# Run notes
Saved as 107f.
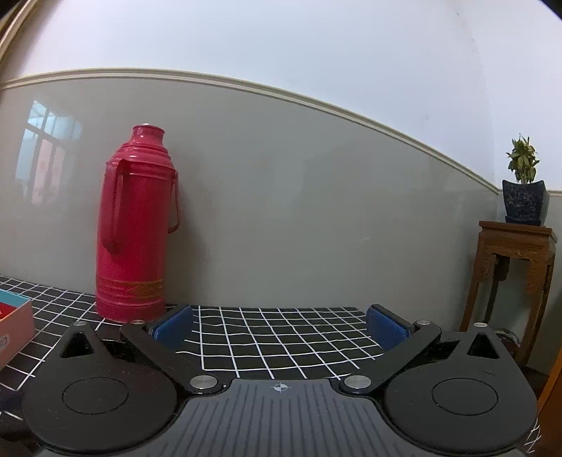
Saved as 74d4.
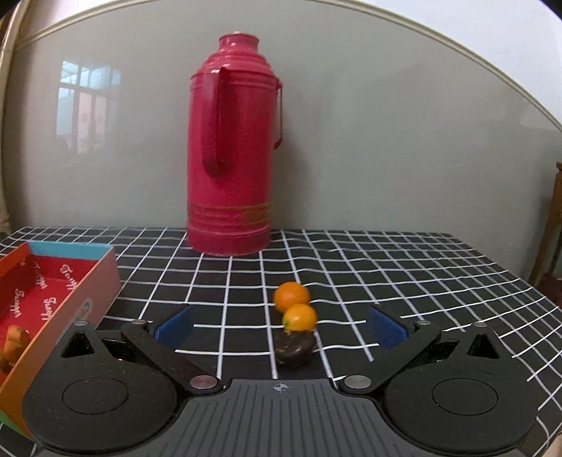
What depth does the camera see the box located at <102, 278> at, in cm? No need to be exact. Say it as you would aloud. Twenty-four centimetres
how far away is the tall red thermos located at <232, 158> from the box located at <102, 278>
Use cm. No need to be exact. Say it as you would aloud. Twenty-three centimetres
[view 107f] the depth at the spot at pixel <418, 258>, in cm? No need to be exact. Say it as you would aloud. Eighty centimetres
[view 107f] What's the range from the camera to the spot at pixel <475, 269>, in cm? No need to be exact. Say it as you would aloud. Seventy-seven centimetres
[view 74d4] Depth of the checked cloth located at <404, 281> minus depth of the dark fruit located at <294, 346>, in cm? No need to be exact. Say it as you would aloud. Sixteen centimetres
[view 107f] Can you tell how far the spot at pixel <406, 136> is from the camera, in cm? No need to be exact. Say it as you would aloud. Seventy-four centimetres
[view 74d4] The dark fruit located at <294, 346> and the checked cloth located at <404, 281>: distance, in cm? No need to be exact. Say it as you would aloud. Twenty-four centimetres
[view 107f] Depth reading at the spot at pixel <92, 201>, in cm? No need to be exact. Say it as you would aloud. Forty-eight centimetres
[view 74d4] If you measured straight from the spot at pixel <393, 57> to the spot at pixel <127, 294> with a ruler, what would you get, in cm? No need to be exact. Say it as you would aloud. Sixty-eight centimetres
